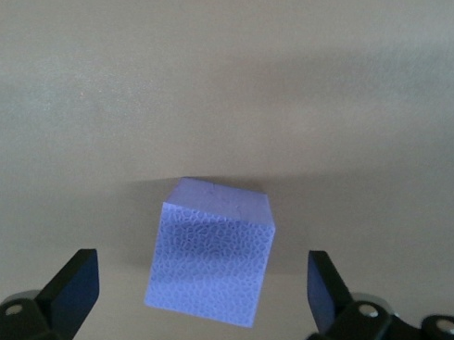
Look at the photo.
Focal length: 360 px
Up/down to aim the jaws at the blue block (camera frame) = up
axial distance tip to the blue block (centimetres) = 3
